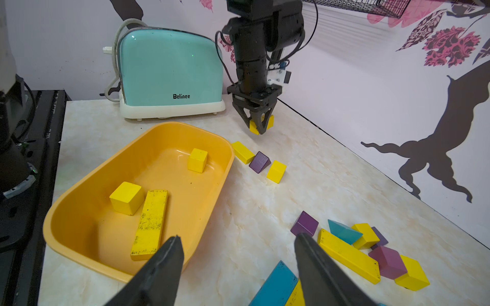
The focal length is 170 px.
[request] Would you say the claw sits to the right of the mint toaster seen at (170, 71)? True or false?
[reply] True.
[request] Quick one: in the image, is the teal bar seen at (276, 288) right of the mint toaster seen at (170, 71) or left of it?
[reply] right
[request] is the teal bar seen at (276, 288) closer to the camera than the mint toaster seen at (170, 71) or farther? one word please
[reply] closer
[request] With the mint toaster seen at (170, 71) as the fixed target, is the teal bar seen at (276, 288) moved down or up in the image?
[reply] up
